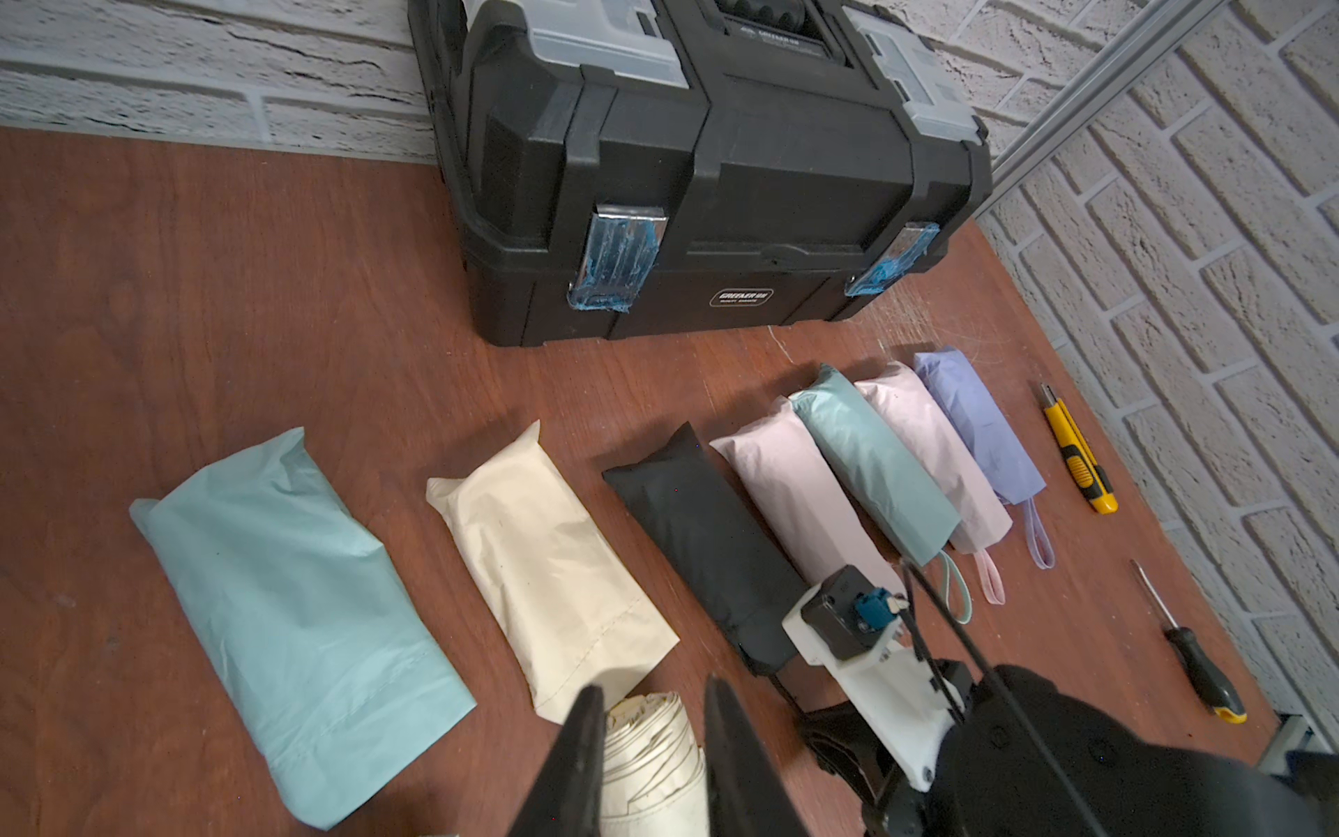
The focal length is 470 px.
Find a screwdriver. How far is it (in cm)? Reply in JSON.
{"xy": [1211, 684], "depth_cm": 49.3}
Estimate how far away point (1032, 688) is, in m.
0.169
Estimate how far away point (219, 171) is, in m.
0.332
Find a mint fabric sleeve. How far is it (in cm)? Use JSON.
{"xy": [346, 690], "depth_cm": 22.7}
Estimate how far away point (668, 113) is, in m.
0.239
